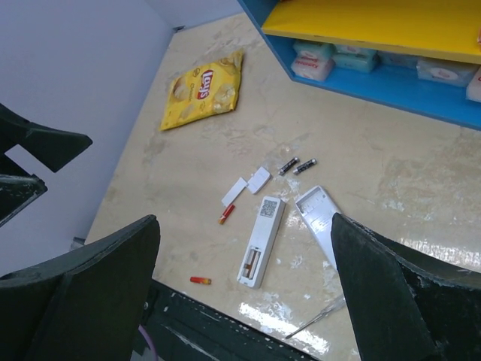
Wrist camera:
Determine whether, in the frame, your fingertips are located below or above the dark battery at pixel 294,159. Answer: below
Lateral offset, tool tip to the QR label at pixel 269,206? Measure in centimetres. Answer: right by 3.9 centimetres
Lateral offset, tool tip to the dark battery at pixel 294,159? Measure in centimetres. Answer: right by 8.6 centimetres
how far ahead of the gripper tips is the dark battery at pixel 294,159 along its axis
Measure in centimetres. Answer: 28.3 centimetres
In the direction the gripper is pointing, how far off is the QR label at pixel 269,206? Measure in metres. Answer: 0.207 metres
